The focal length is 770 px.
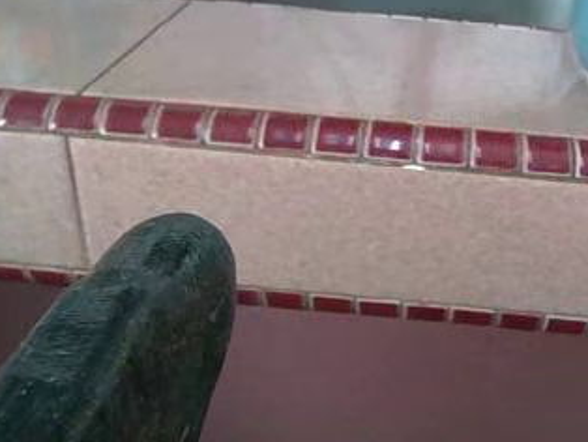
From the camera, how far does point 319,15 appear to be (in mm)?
408

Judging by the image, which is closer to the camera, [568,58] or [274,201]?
[274,201]

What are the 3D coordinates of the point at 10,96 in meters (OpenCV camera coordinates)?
(-0.107, -0.048, 0.307)

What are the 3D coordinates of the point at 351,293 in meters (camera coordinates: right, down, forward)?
(0.024, 0.030, 0.313)

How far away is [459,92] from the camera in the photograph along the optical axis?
0.32 meters

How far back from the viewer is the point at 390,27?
396 mm

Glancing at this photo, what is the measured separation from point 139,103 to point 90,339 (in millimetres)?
238

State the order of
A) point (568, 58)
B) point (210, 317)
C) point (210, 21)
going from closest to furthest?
1. point (210, 317)
2. point (568, 58)
3. point (210, 21)

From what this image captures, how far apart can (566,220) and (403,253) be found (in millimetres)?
65

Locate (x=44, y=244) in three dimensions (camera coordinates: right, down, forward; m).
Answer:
(-0.101, 0.009, 0.327)

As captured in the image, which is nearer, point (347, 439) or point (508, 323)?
point (508, 323)

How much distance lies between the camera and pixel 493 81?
33.0cm

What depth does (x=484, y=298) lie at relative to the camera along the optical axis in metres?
0.30

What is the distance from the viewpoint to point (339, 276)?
0.31m

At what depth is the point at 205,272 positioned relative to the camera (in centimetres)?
9.3

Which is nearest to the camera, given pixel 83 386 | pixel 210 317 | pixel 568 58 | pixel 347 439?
pixel 83 386

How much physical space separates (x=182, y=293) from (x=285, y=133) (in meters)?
0.21

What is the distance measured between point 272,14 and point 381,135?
15.5cm

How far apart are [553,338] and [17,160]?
0.26m

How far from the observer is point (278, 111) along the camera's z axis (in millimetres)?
298

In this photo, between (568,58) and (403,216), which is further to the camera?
(568,58)

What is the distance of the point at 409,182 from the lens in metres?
0.28

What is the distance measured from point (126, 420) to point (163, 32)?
12.99 inches
